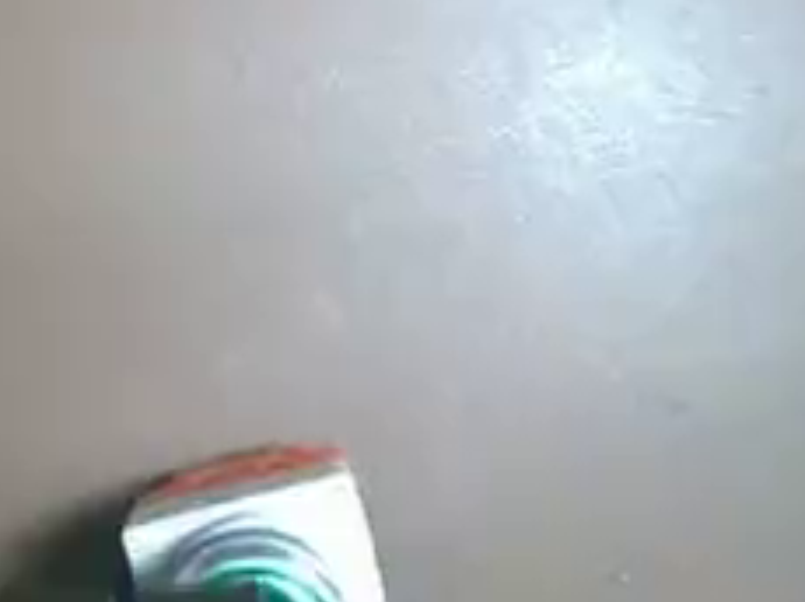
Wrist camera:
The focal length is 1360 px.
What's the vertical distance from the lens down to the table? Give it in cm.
25.1 centimeters

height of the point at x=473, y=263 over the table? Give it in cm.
0.0 centimeters

